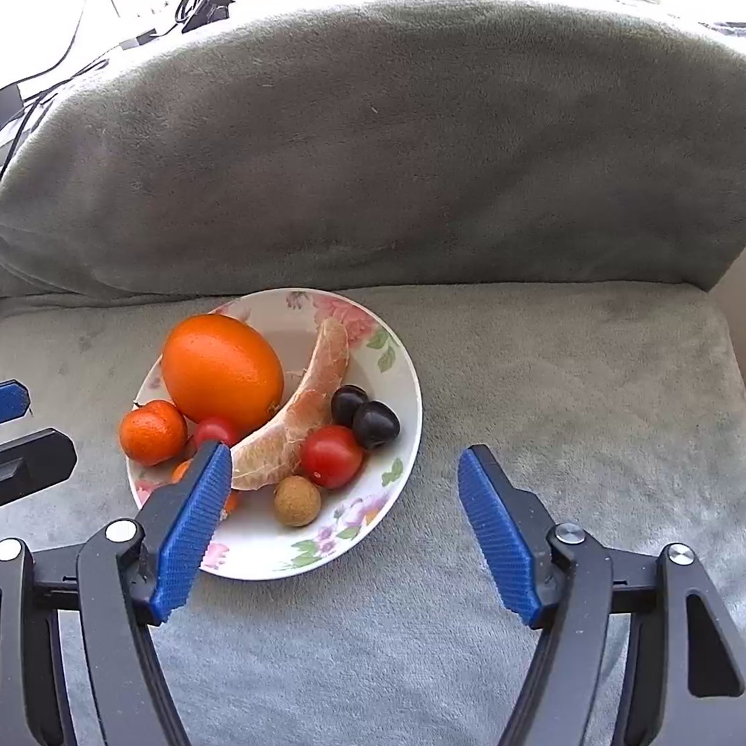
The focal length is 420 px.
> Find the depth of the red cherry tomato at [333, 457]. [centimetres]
Around 20.2 centimetres
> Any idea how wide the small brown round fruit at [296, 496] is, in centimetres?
Around 2.4 centimetres
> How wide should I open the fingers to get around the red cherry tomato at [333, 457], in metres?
Around 0.031 metres
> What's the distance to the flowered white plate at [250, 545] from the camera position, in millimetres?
Around 195 millimetres
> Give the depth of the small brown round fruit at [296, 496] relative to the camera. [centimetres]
Around 19.6 centimetres
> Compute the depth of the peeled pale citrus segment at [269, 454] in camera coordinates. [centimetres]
Around 20.4 centimetres
